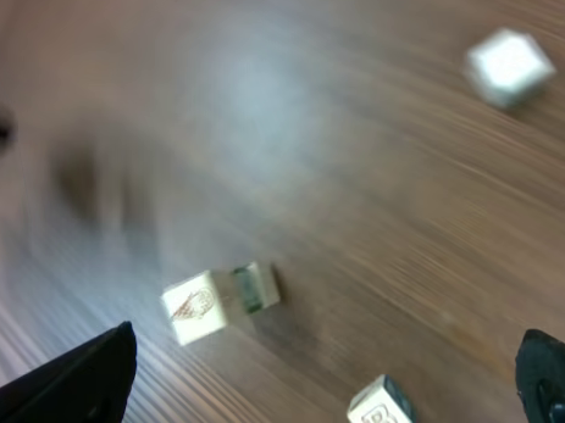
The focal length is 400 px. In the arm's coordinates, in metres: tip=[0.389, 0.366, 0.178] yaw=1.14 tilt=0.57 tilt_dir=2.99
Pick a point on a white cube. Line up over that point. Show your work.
White cube: at (510, 68)
Going straight down, the gripper lands at: (375, 283)
Gap right in the picture ≈ 0.086 m
Gap up in the picture ≈ 0.135 m
Picture right, in the arm's axes = (cos(yaw), sin(yaw)) = (cos(1.14), sin(1.14)) = (0.418, 0.909)
Picture up, in the arm's axes = (-sin(yaw), cos(yaw)) = (-0.909, 0.418)
Move = gap right × picture right + gap up × picture up = 0.086 × (0.418, 0.909) + 0.135 × (-0.909, 0.418) = (-0.087, 0.135) m
Goal = tip + move = (0.389, 0.366) + (-0.087, 0.135) = (0.302, 0.501) m
Distance to move = √((-0.087)² + 0.135²) = 0.161 m
Lined up before the move (within 0.02 m)? 0.161 ≥ 0.02, so no
